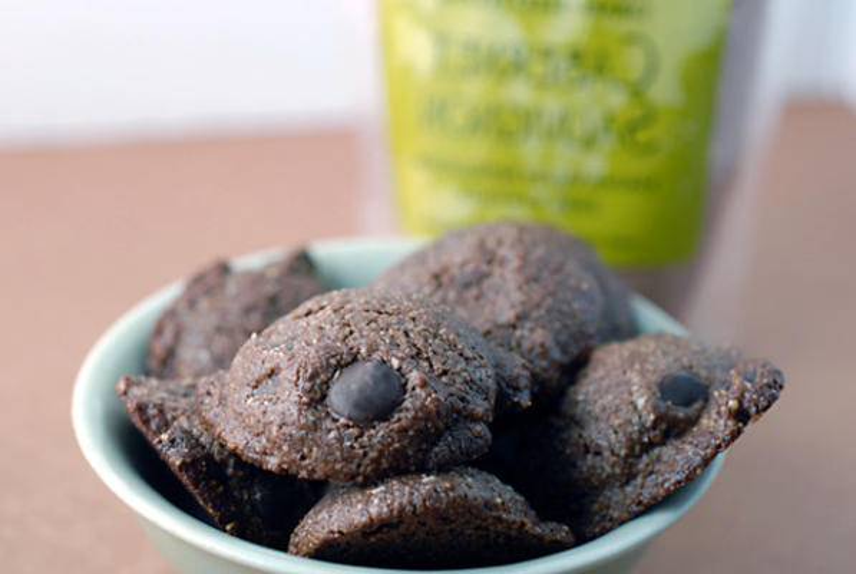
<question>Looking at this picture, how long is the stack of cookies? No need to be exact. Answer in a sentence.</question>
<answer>I'd guess 4 in.</answer>
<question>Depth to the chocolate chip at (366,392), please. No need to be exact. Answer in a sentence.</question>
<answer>I'd estimate 8 in.</answer>
